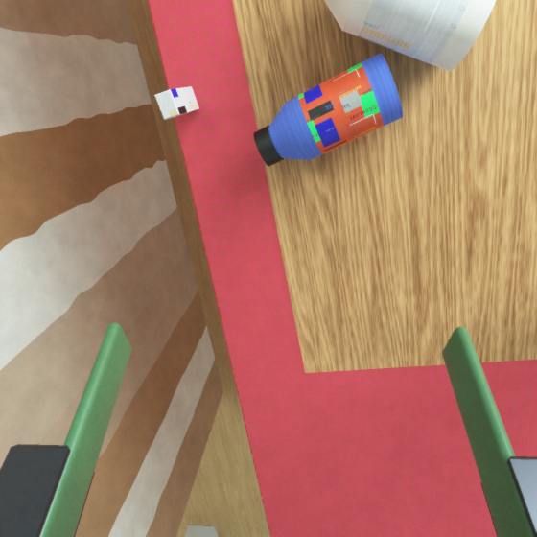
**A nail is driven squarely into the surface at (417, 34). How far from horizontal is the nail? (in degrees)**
52°.

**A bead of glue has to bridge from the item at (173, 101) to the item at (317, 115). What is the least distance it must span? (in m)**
0.055 m.

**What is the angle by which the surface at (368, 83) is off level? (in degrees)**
25°.

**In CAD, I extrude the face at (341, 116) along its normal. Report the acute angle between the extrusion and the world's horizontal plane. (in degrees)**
86°.

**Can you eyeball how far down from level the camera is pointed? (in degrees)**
62°.

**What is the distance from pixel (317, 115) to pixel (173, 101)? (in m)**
0.109 m.

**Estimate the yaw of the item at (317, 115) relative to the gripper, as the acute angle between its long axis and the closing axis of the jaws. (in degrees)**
26°.

